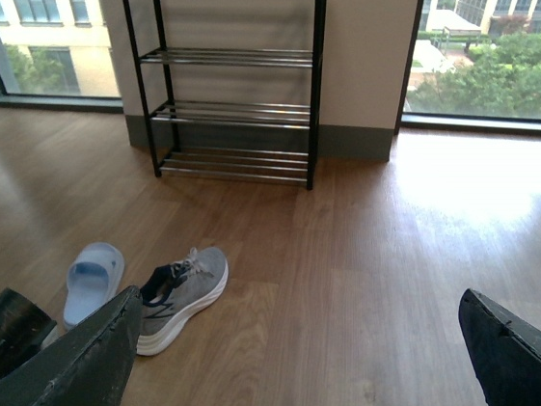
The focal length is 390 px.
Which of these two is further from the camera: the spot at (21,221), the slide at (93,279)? spot at (21,221)
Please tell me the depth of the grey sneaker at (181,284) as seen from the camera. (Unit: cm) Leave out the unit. 73.7
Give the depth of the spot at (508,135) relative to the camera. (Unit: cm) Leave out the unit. 157.4
